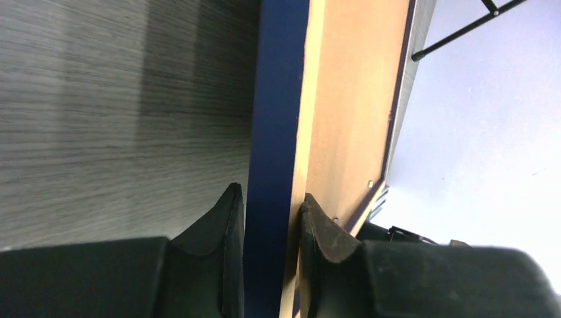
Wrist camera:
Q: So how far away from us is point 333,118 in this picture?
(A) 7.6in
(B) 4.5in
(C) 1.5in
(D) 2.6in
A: (A)
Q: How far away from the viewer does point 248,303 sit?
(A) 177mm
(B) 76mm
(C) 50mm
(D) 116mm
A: (D)
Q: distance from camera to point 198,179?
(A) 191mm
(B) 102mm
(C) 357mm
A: (A)
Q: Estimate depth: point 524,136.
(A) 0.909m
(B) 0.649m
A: (B)
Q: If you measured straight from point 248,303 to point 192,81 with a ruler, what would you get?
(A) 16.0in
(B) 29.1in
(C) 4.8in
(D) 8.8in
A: (C)
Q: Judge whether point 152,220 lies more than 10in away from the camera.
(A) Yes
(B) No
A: (B)
